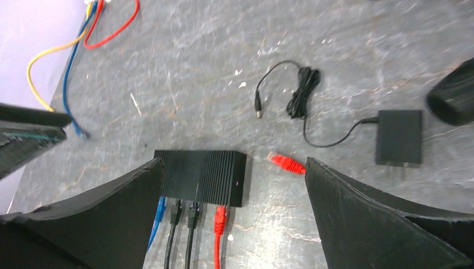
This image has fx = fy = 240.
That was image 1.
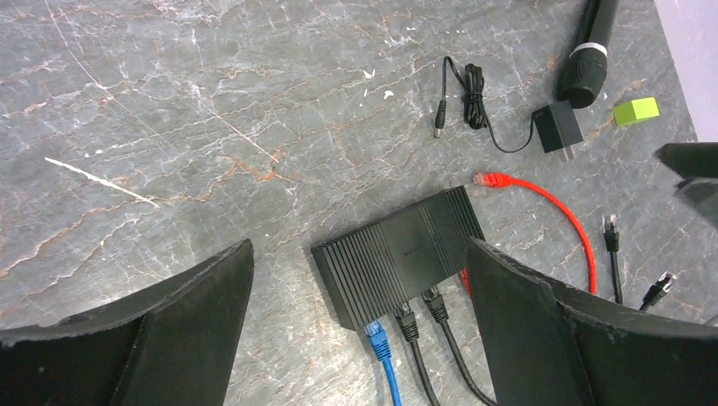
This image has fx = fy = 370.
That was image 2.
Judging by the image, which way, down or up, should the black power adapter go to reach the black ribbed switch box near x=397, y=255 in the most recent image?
down

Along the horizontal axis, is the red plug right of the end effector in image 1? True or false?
true

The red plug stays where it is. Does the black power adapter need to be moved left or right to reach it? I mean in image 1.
left

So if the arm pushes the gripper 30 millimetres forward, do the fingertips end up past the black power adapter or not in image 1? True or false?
false

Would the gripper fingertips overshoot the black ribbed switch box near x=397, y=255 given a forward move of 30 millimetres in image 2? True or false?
false

